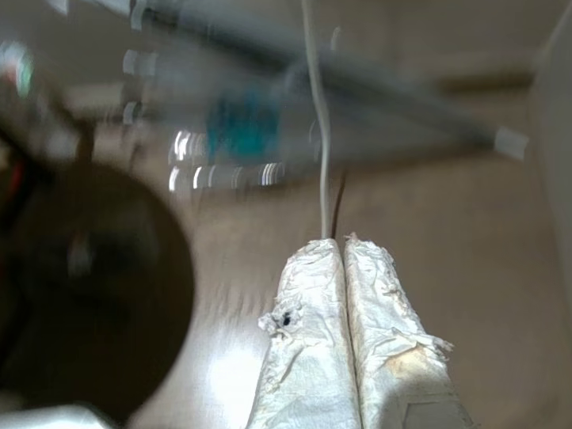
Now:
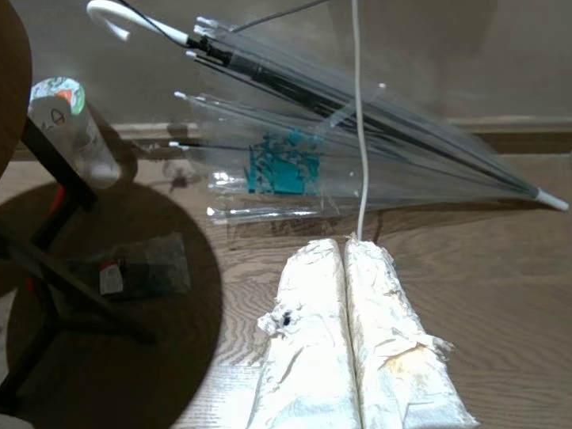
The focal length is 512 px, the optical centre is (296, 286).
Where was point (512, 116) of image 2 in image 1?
[468, 61]
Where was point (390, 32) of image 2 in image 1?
out of view
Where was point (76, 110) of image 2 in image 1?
[23, 91]
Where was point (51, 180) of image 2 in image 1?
[4, 157]
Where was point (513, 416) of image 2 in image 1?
[482, 356]
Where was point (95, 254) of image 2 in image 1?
[60, 229]
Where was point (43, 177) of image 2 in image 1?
out of view
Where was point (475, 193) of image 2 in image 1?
[435, 142]
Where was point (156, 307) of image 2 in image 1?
[128, 280]
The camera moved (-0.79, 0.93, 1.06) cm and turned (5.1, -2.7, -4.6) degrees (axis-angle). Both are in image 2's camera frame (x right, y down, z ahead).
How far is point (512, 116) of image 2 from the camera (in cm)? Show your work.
Same point in image 1: (468, 61)
Lens distortion: small
With the camera's turn undone = (468, 61) rotated by (-5.1, 2.7, 4.6) degrees = (505, 125)
Disparity in y = 125 - 116 = 9 px, too small to triangulate
Depth by eye ≈ 79.9 cm
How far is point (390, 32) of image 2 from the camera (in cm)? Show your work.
Same point in image 1: out of view, so can't triangulate
Depth by eye ≈ 64.5 cm
